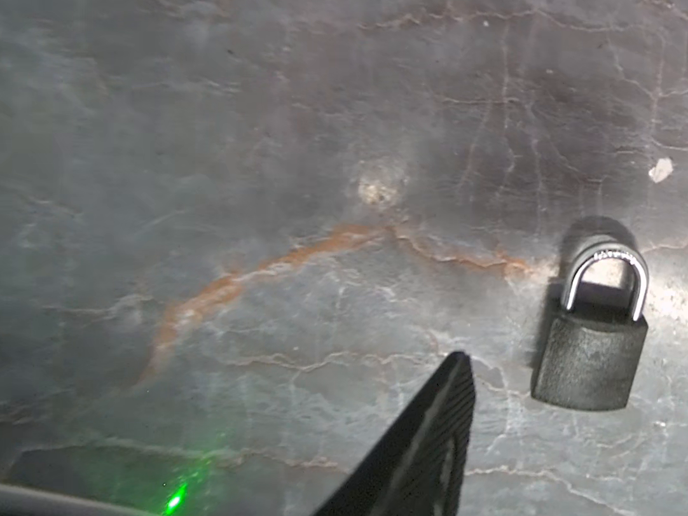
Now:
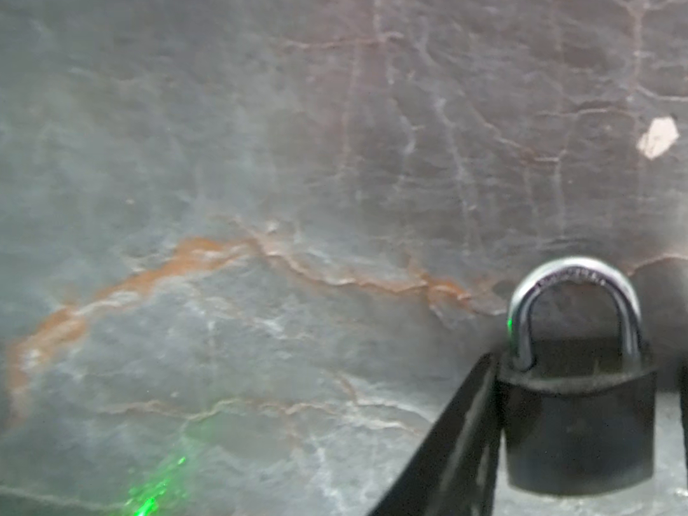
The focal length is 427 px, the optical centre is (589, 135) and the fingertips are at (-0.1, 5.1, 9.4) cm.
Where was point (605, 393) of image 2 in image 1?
[618, 334]
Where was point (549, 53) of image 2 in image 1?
[603, 117]
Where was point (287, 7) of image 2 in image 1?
[450, 77]
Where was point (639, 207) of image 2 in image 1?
[647, 213]
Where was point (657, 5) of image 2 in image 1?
[666, 94]
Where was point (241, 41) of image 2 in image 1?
[416, 95]
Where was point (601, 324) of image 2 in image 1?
[617, 293]
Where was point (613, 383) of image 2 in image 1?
[624, 329]
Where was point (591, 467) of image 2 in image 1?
[597, 390]
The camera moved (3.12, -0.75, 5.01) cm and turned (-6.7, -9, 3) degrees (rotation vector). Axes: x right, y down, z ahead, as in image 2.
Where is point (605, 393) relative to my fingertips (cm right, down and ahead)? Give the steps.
In image 1: (618, 334)
Lens distortion: small
With the camera's turn undone = (618, 334) rotated by (6.7, 9, -3) degrees = (693, 277)
Disparity in y = 277 − 393 = -116 px
Pixels from centre = 277 − 135 = 142 px
Depth = (focal length × move down − pixels from centre × move ahead) / disparity = (427 × (-0.75) − 142 × 5.01) / (-116) = (-320.25 − 711.42) / (-116) = -1031.67 / (-116) = 8.9 cm
Right of the camera ≈ 0.3 cm
Down from the camera ≈ 5.0 cm
From the fingertips = (right, down, depth) − fingertips = (0.3, 5.0, 8.9) − (-0.1, 5.1, 9.4) = (0.4, -0.1, -0.5) cm
Would the fingertips close on that exact spot? yes
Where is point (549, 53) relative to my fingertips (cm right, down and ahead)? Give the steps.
In image 1: (603, 117)
Lens distortion: small
With the camera's turn undone = (603, 117) rotated by (6.7, 9, -3) degrees = (669, 63)
Disparity in x = 669 − 549 = 120 px
Pixels from centre = 669 − 589 = 80 px
Depth = (focal length × move right − pixels from centre × move ahead) / disparity = (427 × 3.12 − 80 × 5.01) / 120 = (1332.24 − 400.8) / 120 = 931.44 / 120 = 7.8 cm
Right of the camera = (x − centre x) × depth / focal length = (549 − 589) × 7.8 / 427 = -0.7 cm
Down from the camera = (y − centre y) × depth / focal length = (53 − 135) × 7.8 / 427 = -1.5 cm
From the fingertips = (right, down, depth) − fingertips = (-0.7, -1.5, 7.8) − (-0.1, 5.1, 9.4) = (-0.6, -6.6, -1.6) cm
Would the fingertips close on that exact spot? no
